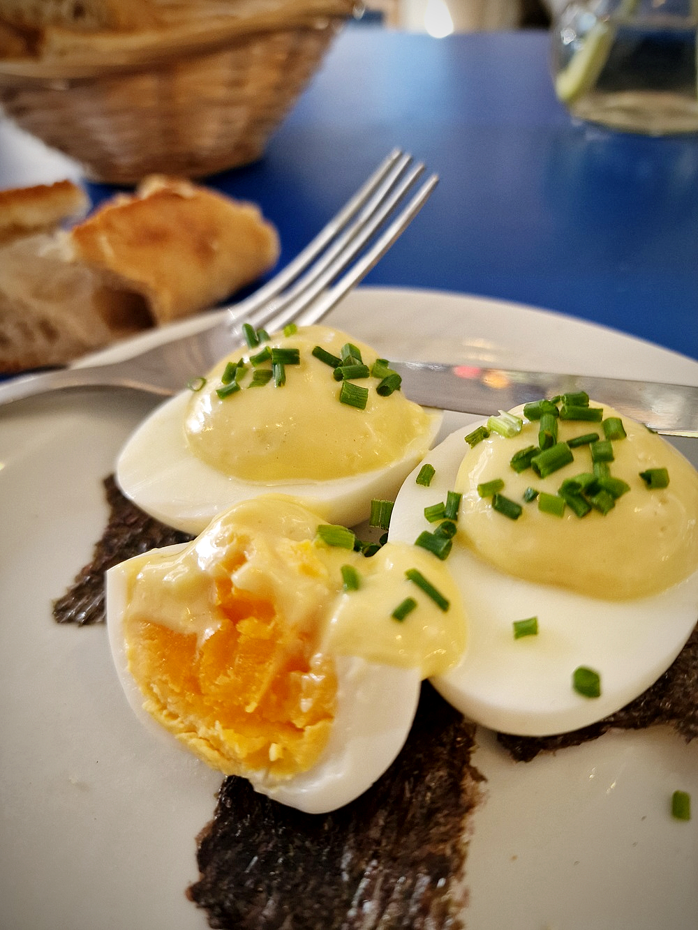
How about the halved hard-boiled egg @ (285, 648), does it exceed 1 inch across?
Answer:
Yes.
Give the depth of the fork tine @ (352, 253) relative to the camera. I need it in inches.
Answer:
8.0
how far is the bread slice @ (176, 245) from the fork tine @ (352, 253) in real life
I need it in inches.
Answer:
1.6
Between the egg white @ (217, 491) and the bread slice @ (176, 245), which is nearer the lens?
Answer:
egg white
